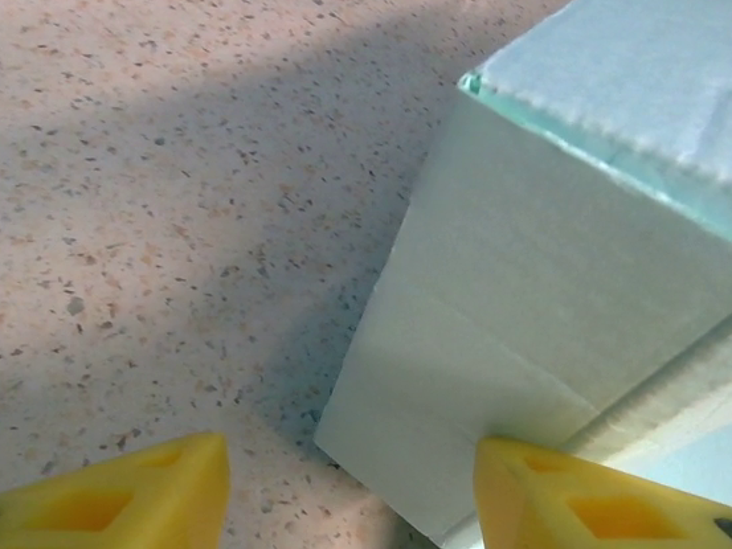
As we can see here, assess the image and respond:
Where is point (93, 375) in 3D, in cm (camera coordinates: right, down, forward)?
(-7.2, 2.7, 13.2)

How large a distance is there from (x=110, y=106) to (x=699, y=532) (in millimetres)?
185

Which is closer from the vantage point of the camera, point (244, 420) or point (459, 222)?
point (459, 222)

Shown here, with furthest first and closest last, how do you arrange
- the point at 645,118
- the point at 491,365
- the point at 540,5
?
the point at 540,5 > the point at 491,365 > the point at 645,118

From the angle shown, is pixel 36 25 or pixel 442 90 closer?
pixel 36 25

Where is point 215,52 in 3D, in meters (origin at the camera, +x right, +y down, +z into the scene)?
(-0.058, -0.086, 0.195)

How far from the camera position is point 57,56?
6.60 inches

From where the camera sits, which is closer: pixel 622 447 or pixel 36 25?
pixel 622 447

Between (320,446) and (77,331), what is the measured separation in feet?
0.241

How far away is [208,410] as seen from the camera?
14.0 cm

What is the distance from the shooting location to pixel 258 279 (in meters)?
0.162

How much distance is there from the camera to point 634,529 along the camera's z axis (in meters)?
0.071

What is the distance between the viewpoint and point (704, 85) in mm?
67

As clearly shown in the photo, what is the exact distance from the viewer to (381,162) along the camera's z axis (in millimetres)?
204

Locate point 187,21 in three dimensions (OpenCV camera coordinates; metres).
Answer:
(-0.069, -0.098, 0.196)

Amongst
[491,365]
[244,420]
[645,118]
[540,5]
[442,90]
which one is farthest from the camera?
[540,5]

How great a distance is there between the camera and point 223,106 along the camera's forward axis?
185 mm

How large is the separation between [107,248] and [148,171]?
0.100 feet

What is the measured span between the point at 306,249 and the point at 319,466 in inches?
2.72

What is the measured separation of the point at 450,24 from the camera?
0.262 meters

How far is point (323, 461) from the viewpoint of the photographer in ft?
0.480

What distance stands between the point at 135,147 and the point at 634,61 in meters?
0.148

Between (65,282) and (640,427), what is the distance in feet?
0.459
